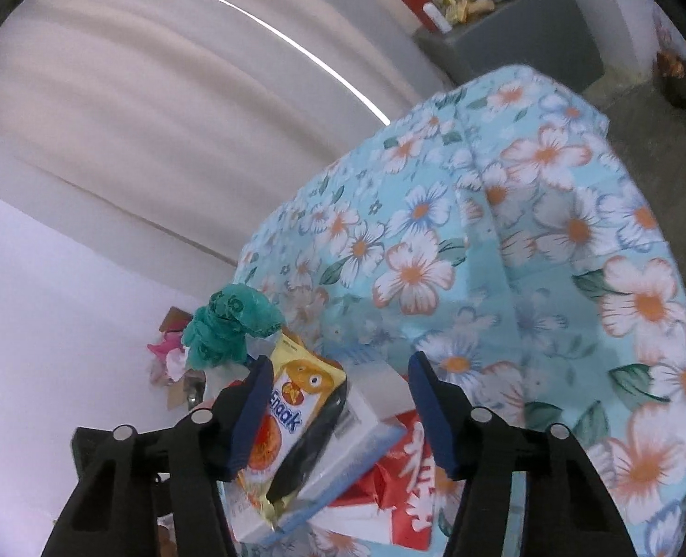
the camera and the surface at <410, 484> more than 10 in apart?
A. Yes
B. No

B

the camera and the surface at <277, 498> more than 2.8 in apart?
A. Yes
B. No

A

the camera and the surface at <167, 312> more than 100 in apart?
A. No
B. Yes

A

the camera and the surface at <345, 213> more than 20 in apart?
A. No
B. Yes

A

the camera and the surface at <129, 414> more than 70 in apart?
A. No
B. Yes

A

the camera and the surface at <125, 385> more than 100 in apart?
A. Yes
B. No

B

